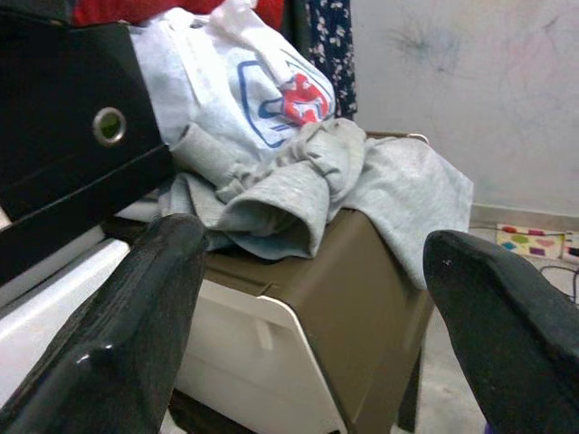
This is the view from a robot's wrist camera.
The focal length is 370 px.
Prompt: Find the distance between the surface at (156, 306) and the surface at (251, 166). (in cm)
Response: Around 26.4 cm.

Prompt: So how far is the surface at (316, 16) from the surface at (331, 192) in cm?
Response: Around 88.2 cm.

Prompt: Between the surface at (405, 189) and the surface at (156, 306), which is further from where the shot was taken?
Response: The surface at (405, 189).

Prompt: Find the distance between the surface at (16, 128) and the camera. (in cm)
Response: Around 20.7 cm.

